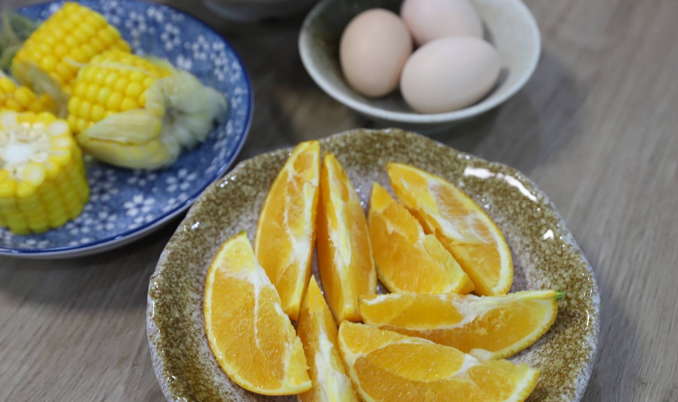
Estimate depth: the corn cob piece at (140, 110). Measure in mm. -> 341 mm
600 mm — is the orange wedge at (467, 319) closer than that to the camera? Return a boolean. -> True
Say whether the surface at (47, 182) sits closer to the lens than the surface at (327, 118) does. Return a boolean. -> True
what depth is the beige egg at (449, 74) at
Measure in mm. -> 349 mm
Compute the depth of the surface at (37, 315) in camera coordinates. Measure in mm. -> 311 mm
Camera-to-surface at (32, 239) range? Measure in mm. -> 329 mm
Measure the straight-line distance from the surface at (32, 239) to the orange wedge at (467, 319). Measure in mm. -> 210 mm
